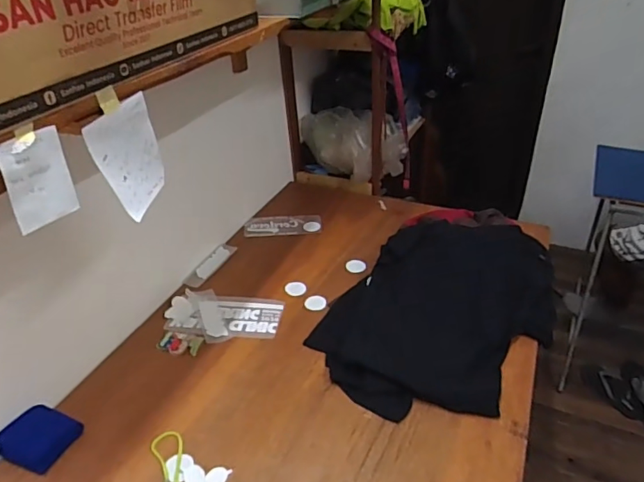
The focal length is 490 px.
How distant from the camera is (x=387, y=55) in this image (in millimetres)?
1525

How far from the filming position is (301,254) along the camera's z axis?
1.46 m

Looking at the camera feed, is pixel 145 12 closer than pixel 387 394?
Yes

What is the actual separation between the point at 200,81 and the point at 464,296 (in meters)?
0.85

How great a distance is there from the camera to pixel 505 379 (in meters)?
1.04

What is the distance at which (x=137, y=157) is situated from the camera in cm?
69.5

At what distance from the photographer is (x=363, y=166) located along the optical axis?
1.67m

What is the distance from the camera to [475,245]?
4.034 feet

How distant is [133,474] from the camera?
2.949ft

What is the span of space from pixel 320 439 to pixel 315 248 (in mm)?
649

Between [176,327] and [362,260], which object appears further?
[362,260]

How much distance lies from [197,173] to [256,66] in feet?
1.33

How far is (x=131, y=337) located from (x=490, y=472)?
0.84 m

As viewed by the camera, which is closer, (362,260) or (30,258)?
(30,258)

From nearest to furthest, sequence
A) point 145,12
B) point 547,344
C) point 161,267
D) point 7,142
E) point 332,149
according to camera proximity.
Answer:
point 7,142 → point 145,12 → point 547,344 → point 161,267 → point 332,149

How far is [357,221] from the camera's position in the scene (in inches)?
62.49

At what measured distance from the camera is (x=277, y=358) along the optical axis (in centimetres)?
112.0

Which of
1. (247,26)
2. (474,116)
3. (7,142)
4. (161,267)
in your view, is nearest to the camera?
(7,142)

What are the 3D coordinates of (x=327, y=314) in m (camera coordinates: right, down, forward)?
(0.013, 0.183, 1.220)

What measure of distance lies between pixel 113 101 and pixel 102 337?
26.19 inches

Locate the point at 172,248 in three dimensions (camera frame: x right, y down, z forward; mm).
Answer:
(-399, 19, 1304)

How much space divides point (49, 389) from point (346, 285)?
723 millimetres

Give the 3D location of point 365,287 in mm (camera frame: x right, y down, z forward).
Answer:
(112, 119, 1264)
